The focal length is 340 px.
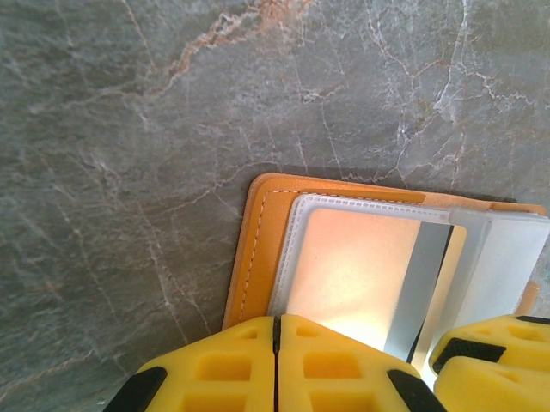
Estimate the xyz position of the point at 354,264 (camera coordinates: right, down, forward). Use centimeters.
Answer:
(2.4, 1.7, 9.8)

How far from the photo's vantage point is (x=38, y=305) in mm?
64

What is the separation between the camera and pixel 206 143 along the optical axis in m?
0.071

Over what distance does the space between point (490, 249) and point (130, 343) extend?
0.407ft

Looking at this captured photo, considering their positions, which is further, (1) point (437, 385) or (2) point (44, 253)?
(1) point (437, 385)

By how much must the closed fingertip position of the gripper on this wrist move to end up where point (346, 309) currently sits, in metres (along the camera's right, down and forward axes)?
(0.022, -0.004, 0.008)

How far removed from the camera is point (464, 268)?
0.399ft

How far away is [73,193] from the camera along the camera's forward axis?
0.201 feet

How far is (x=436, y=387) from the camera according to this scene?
101 mm

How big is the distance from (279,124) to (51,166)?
47mm

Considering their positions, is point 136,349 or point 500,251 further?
point 500,251

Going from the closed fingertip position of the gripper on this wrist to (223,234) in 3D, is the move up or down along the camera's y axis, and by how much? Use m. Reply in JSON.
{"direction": "up", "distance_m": 0.028}

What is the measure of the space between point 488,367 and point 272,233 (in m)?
0.071

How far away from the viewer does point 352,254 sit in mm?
96

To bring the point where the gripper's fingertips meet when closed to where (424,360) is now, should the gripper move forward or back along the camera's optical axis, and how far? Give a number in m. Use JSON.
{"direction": "forward", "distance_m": 0.036}

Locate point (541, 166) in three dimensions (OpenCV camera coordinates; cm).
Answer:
(13.0, -2.0, 16.0)

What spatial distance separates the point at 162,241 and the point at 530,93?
5.89 inches

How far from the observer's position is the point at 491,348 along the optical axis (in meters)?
0.107

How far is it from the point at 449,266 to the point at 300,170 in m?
0.071

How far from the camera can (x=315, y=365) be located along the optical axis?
2.80 inches

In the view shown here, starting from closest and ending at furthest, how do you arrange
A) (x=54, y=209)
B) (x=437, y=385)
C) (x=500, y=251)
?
(x=54, y=209), (x=437, y=385), (x=500, y=251)

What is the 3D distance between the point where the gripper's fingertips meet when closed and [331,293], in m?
0.019

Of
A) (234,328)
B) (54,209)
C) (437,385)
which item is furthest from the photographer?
(437,385)

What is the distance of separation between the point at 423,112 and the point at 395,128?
0.041 ft

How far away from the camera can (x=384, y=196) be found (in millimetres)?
97

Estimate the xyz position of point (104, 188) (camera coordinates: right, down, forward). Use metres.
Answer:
(-0.031, -0.003, 0.064)

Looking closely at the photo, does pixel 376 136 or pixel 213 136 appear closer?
pixel 213 136
